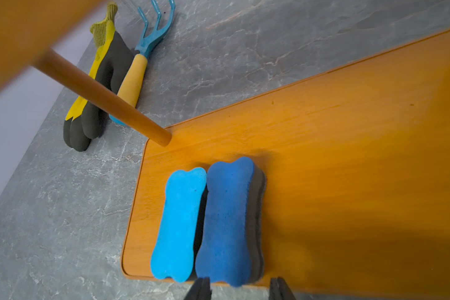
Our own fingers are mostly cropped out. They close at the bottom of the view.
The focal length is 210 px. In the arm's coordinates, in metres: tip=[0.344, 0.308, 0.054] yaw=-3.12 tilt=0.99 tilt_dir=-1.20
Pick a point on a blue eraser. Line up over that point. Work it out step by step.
Blue eraser: at (172, 257)
Where the gripper would land: (266, 288)
Gap right in the image: about -0.053 m
Gap up in the image: about 0.016 m
Image right, in the arm's axes = (cos(yaw), sin(yaw)) = (cos(-3.12), sin(-3.12)) = (-1.000, -0.022)
Image up, in the arm's axes = (-sin(yaw), cos(yaw)) = (0.022, -1.000)
Move = gap right * image right + gap up * image up = -0.053 * (-1.000, -0.022) + 0.016 * (0.022, -1.000) = (0.053, -0.015) m
Goal = tip + move = (0.344, 0.308) + (0.053, -0.015) = (0.397, 0.293) m
Length of the move = sqrt(0.053^2 + (-0.015)^2) = 0.055 m
Lined up already (within 0.02 m)? 0.055 >= 0.02, so no
